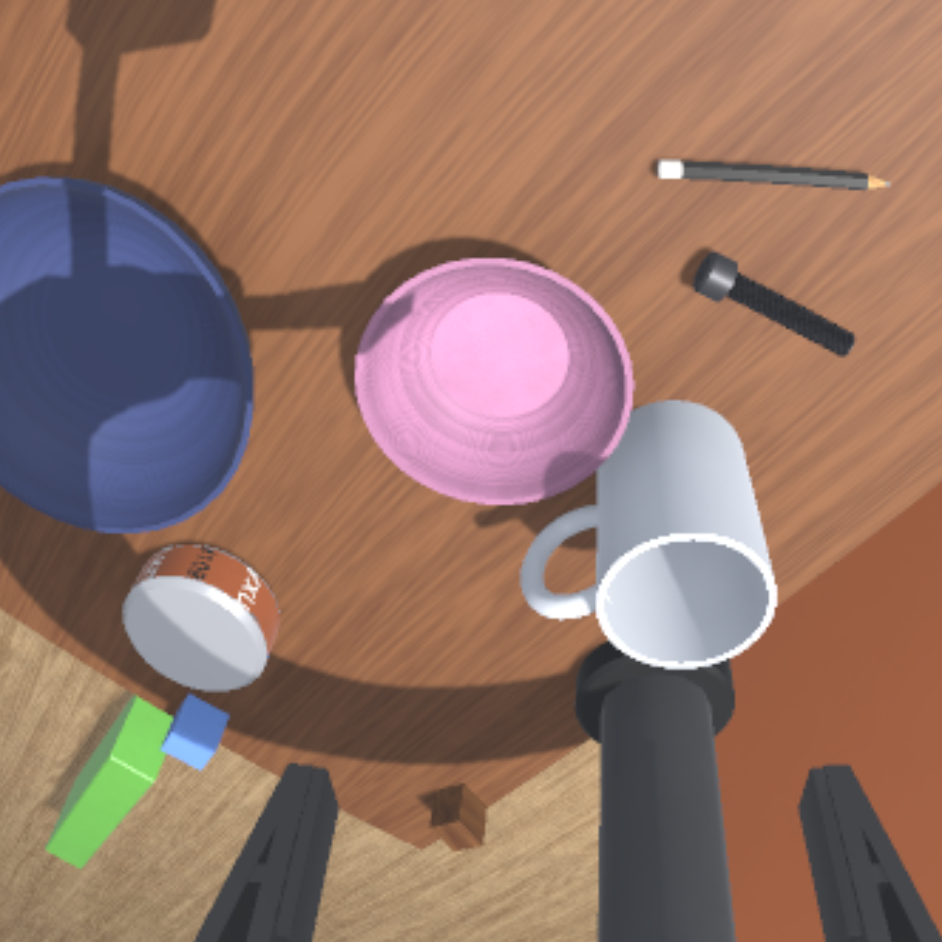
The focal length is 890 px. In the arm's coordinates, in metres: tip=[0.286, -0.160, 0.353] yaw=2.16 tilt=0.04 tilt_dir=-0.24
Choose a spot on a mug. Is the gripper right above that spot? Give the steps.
Mug: at (671, 583)
Where the gripper would land: (587, 226)
Error right in the image ≈ 0.040 m
Error up in the image ≈ -0.146 m
Image right, in the arm's axes = (cos(yaw), sin(yaw)) = (cos(2.16), sin(2.16)) = (-0.556, 0.831)
Image up, in the arm's axes = (-sin(yaw), cos(yaw)) = (-0.831, -0.556)
Move = error right · image right + error up · image up = 0.040 · (-0.556, 0.831) + (-0.146) · (-0.831, -0.556) = (0.099, 0.114) m
Target = tip + move = (0.286, -0.160) + (0.099, 0.114) = (0.385, -0.046) m
Length of the move = √(0.099² + 0.114²) = 0.151 m
Lined up (within 0.02 m)? 0.151 ≥ 0.02, so no
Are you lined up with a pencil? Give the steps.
Pencil: at (767, 174)
Where the gripper would land: (587, 226)
Error right in the image ≈ 0.070 m
Error up in the image ≈ 0.027 m
Image right, in the arm's axes = (cos(yaw), sin(yaw)) = (cos(2.16), sin(2.16)) = (-0.556, 0.831)
Image up, in the arm's axes = (-sin(yaw), cos(yaw)) = (-0.831, -0.556)
Move = error right · image right + error up · image up = 0.070 · (-0.556, 0.831) + 0.027 · (-0.831, -0.556) = (-0.061, 0.043) m
Target = tip + move = (0.286, -0.160) + (-0.061, 0.043) = (0.225, -0.117) m
Length of the move = √((-0.061)² + 0.043²) = 0.075 m
Lined up (within 0.02 m)? 0.075 ≥ 0.02, so no
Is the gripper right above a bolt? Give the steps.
Bolt: at (767, 302)
Where the gripper would land: (587, 226)
Error right in the image ≈ 0.073 m
Error up in the image ≈ -0.025 m
Image right, in the arm's axes = (cos(yaw), sin(yaw)) = (cos(2.16), sin(2.16)) = (-0.556, 0.831)
Image up, in the arm's axes = (-sin(yaw), cos(yaw)) = (-0.831, -0.556)
Move = error right · image right + error up · image up = 0.073 · (-0.556, 0.831) + (-0.025) · (-0.831, -0.556) = (-0.020, 0.075) m
Target = tip + move = (0.286, -0.160) + (-0.020, 0.075) = (0.266, -0.085) m
Length of the move = √((-0.020)² + 0.075²) = 0.078 m
Lined up (within 0.02 m)? 0.078 ≥ 0.02, so no
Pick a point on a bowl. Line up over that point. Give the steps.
Bowl: at (495, 381)
Where the gripper would land: (587, 226)
Error right in the image ≈ -0.039 m
Error up in the image ≈ -0.070 m
Image right, in the arm's axes = (cos(yaw), sin(yaw)) = (cos(2.16), sin(2.16)) = (-0.556, 0.831)
Image up, in the arm's axes = (-sin(yaw), cos(yaw)) = (-0.831, -0.556)
Move = error right · image right + error up · image up = -0.039 · (-0.556, 0.831) + (-0.070) · (-0.831, -0.556) = (0.080, 0.007) m
Target = tip + move = (0.286, -0.160) + (0.080, 0.007) = (0.366, -0.153) m
Length of the move = √(0.080² + 0.007²) = 0.080 m
Lined up already (within 0.02 m)? 0.080 ≥ 0.02, so no
